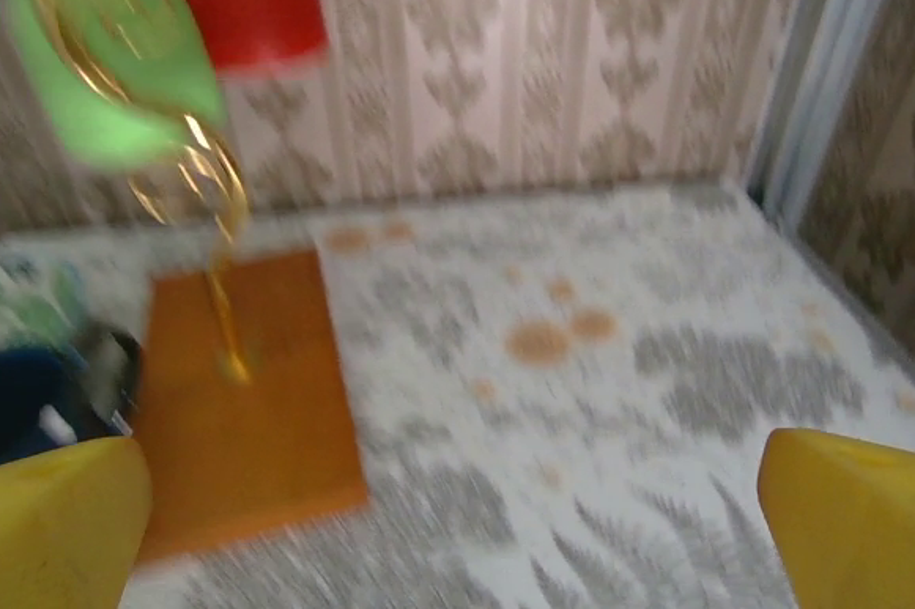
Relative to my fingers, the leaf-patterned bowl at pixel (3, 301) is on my left.
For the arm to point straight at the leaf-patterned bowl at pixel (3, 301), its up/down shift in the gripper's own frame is 0.138 m down.
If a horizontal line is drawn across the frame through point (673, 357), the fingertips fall below it.
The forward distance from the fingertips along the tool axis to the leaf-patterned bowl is 0.272 m.
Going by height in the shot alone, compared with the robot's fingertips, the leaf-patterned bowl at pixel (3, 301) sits higher.
